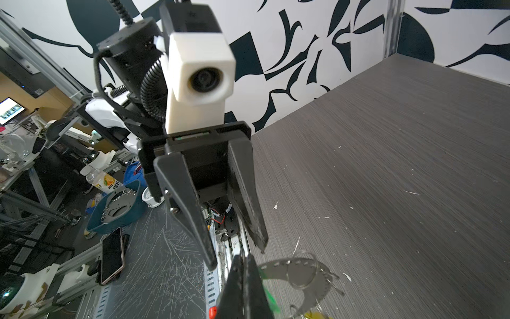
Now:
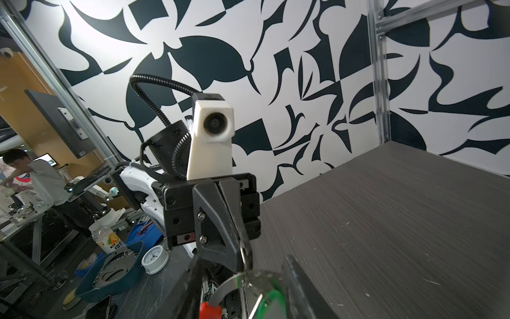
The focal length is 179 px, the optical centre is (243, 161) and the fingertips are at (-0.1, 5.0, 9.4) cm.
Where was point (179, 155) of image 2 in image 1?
[152, 86]
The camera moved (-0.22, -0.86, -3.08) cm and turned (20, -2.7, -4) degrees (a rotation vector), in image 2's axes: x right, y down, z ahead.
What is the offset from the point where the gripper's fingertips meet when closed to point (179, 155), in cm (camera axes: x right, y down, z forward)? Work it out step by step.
Match in image 1: (152, 86)
Lens distortion: small, but non-square pixels can throw off triangulation
Depth by eye ≈ 22.8 cm
Right of the camera = (x - centre x) × depth / focal length = (179 - 243) × 22.8 / 179 = -8.2 cm
Down from the camera = (y - centre y) × depth / focal length = (155 - 161) × 22.8 / 179 = -0.8 cm
Offset = (right, down, depth) - fingertips = (-8.2, -0.8, 22.8) - (-0.1, 5.0, 9.4) = (-8.1, -5.8, 13.4) cm
Is that point where the fingertips would close? no
